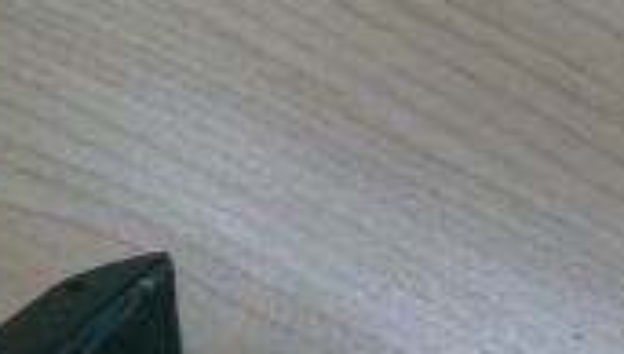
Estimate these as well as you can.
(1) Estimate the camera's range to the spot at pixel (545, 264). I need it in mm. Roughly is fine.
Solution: 103 mm
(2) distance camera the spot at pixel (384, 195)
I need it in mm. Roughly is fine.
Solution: 113 mm
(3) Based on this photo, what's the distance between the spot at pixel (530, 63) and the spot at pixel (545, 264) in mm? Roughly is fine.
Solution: 34 mm
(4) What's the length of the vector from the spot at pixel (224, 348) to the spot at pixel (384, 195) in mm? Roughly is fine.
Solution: 30 mm
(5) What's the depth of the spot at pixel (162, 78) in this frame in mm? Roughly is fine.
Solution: 132 mm
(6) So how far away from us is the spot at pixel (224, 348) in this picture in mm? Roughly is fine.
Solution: 107 mm
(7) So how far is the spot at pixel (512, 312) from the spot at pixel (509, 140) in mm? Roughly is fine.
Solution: 27 mm
